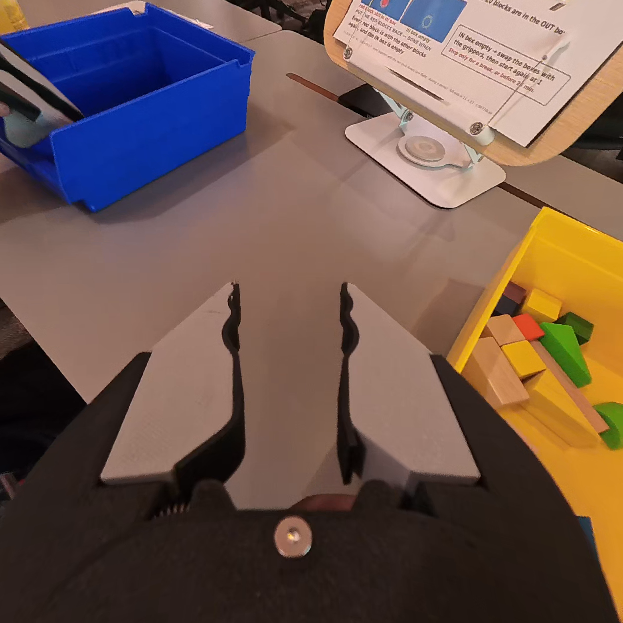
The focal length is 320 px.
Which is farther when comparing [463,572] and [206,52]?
[206,52]

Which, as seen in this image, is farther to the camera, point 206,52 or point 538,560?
point 206,52

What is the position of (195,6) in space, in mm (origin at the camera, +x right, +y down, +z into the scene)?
(-281, -721, 755)

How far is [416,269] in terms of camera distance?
39.1 cm

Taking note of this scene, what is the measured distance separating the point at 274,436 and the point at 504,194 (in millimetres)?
480

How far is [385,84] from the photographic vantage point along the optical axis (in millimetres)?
387

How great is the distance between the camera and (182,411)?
72 millimetres

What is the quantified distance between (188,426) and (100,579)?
29 mm

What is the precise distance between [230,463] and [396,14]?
502 mm

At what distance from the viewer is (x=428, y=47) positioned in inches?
14.63

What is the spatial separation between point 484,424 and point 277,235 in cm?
34.5

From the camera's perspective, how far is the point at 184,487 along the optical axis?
0.062 metres

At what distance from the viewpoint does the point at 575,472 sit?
28.6 cm

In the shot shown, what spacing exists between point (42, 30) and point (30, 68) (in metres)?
0.116

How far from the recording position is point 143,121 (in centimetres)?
34.3

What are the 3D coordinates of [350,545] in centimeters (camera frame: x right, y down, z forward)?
(0.6, 3.6, 4.9)

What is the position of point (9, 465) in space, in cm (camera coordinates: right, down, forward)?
(-29.1, 14.8, 28.6)

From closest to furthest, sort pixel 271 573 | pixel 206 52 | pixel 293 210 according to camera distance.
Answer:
pixel 271 573 → pixel 293 210 → pixel 206 52

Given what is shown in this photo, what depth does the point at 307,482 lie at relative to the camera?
0.250 m

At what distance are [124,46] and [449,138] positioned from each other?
521mm

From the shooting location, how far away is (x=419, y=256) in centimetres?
40.4

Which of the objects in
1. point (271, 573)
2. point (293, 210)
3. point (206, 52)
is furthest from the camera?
point (206, 52)
